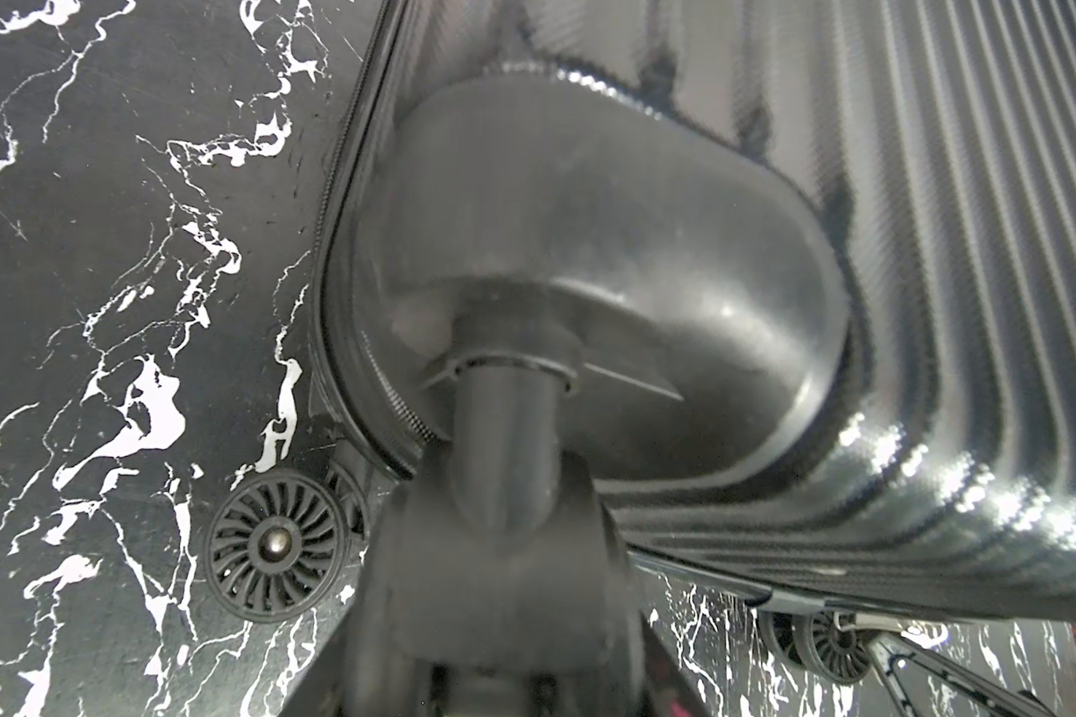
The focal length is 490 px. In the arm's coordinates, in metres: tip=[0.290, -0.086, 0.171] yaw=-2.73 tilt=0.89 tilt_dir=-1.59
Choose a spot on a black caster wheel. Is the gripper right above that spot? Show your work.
Black caster wheel: at (275, 544)
Where the gripper would land: (492, 627)
Offset right in the picture ≈ -0.028 m
Offset up in the picture ≈ 0.009 m
Picture right, in the arm's axes = (cos(yaw), sin(yaw)) = (cos(-2.73), sin(-2.73)) = (-0.916, -0.400)
Picture up, in the arm's axes = (-sin(yaw), cos(yaw)) = (0.400, -0.916)
Move = offset right * picture right + offset up * picture up = -0.028 * (-0.916, -0.400) + 0.009 * (0.400, -0.916) = (0.029, 0.003) m
New position = tip + move = (0.290, -0.086) + (0.029, 0.003) = (0.319, -0.083) m
Distance to move = sqrt(0.029^2 + 0.003^2) = 0.029 m
Lined up (within 0.02 m)? 0.029 >= 0.02, so no
